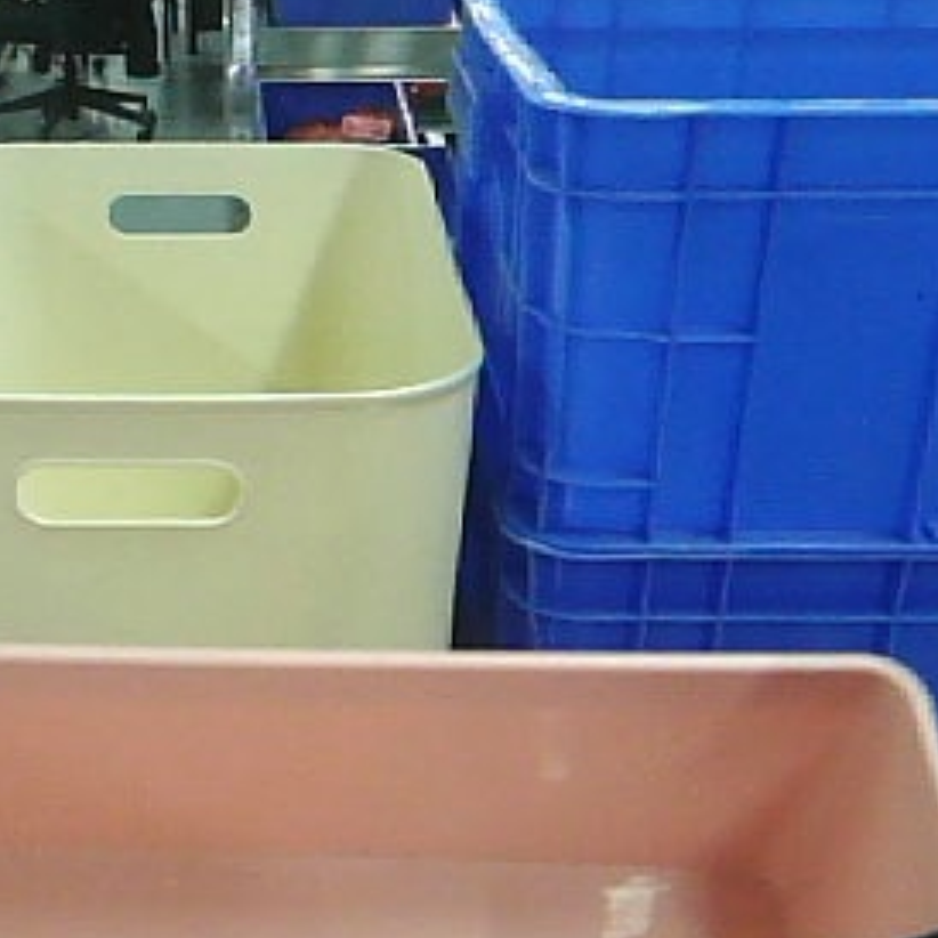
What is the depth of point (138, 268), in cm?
90.6
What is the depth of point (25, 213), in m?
0.890
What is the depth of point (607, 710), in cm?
43.5
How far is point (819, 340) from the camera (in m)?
0.584
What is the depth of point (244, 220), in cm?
89.7
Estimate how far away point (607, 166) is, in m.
0.556
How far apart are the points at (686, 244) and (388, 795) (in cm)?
22.4
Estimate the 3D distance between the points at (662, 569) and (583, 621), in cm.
3.5
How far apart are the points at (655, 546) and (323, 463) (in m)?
0.127
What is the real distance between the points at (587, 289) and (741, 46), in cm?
32.8
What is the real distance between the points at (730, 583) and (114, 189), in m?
0.424
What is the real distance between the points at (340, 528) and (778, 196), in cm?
18.3
